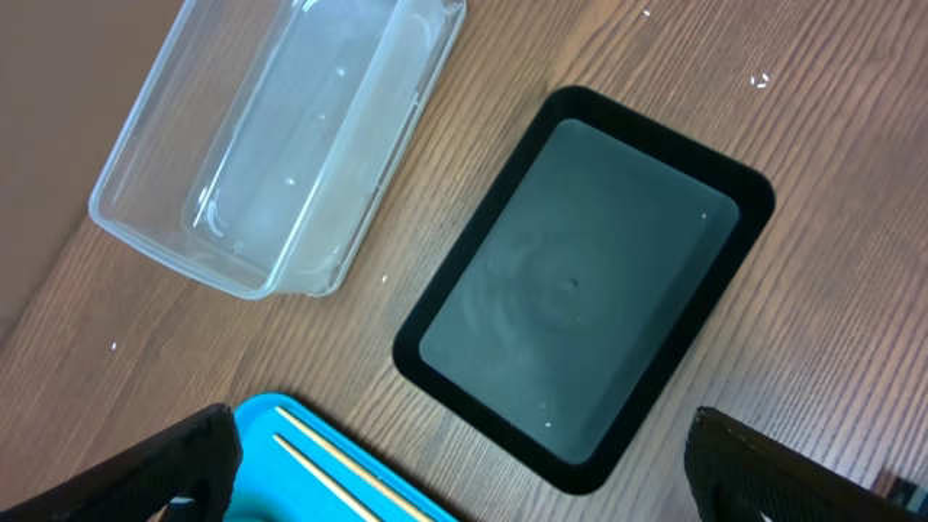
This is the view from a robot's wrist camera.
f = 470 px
**What does the black tray @ column 616, row 244 measure across in centimetres?**
20.0 cm

